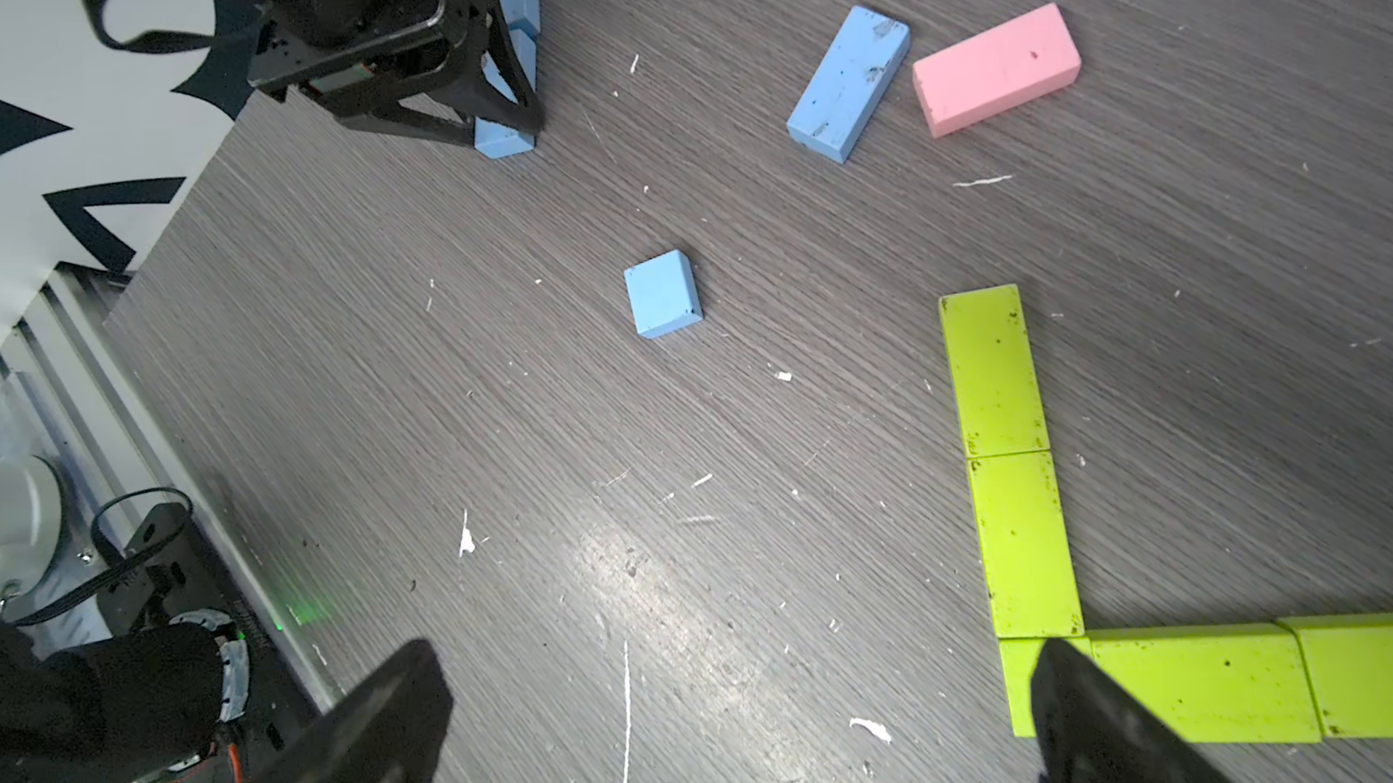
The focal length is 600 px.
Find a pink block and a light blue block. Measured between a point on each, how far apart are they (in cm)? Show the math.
Pink block: pixel (1020, 62), depth: about 24.7 cm
Light blue block: pixel (858, 69), depth: about 26.7 cm
Offset in the image plane: about 6.3 cm
Depth offset = 26.7 - 24.7 = 2.0 cm
Total distance = sqrt(offset in the image plane^2 + depth offset^2) = sqrt(6.3^2 + 2.0^2) = 6.6 cm
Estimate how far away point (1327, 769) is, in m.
0.196
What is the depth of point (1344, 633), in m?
0.189
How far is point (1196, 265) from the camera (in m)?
0.231
